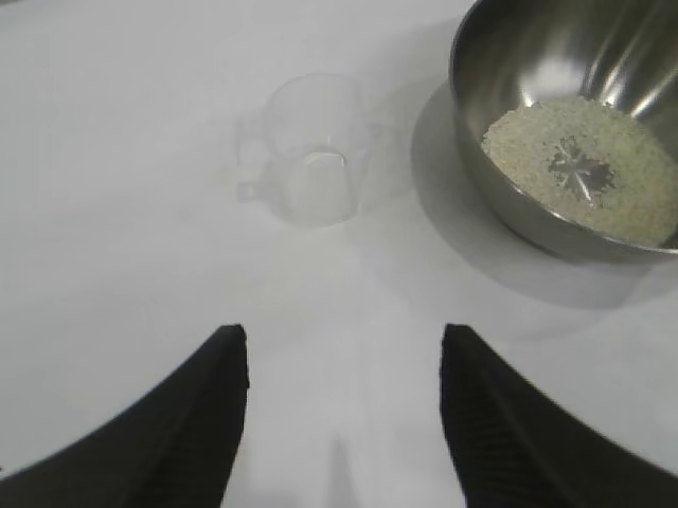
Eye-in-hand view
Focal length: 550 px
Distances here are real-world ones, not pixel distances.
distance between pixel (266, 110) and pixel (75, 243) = 0.159m
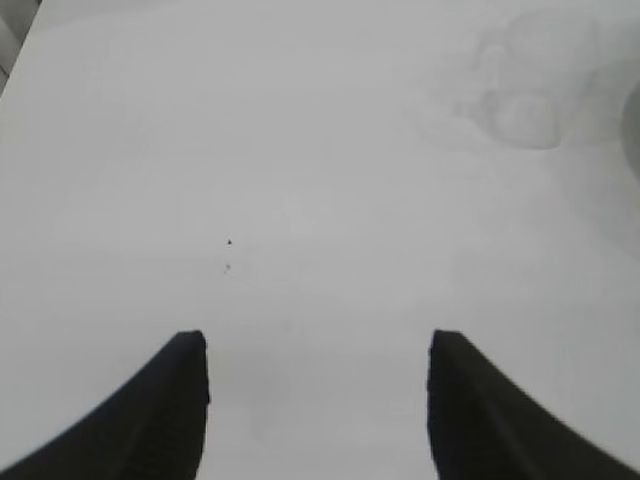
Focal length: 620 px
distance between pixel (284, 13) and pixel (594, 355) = 0.385m
